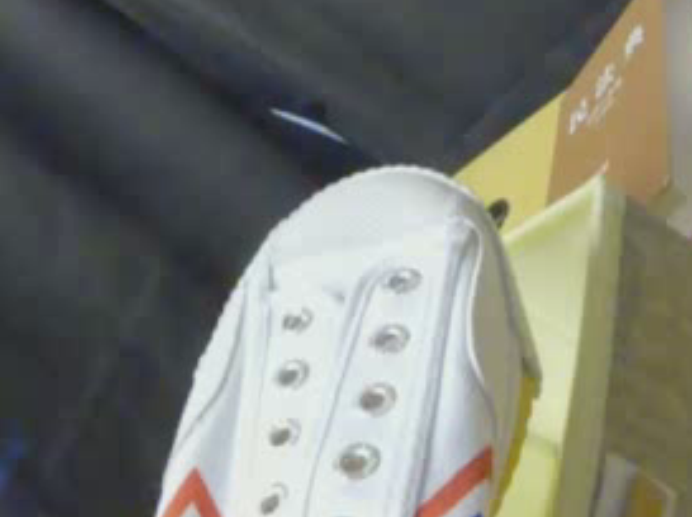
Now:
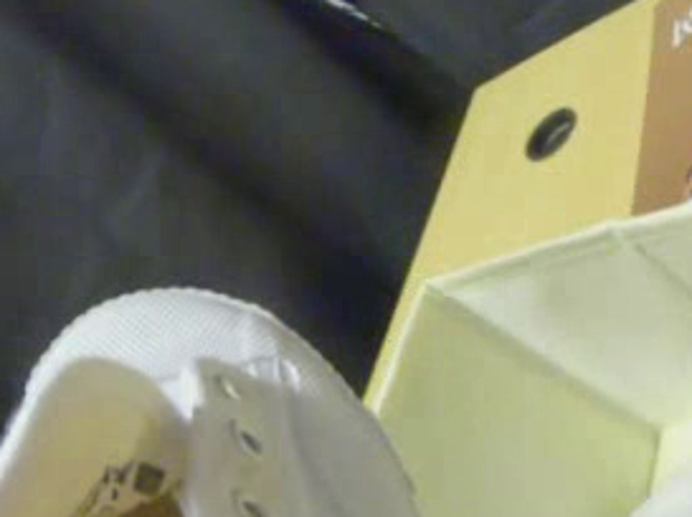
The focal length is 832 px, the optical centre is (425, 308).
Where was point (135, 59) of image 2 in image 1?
[133, 184]
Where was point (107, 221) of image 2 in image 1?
[119, 330]
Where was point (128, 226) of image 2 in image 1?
[136, 334]
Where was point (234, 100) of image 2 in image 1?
[222, 216]
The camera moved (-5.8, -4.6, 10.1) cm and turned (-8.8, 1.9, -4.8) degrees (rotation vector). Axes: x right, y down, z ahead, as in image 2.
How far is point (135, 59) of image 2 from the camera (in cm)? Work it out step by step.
In image 1: (133, 184)
Lens distortion: too large to triangulate
Depth by eye ≈ 84.3 cm
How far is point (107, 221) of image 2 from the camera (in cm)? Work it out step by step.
In image 1: (119, 330)
Lens distortion: too large to triangulate
Depth by eye ≈ 79.9 cm
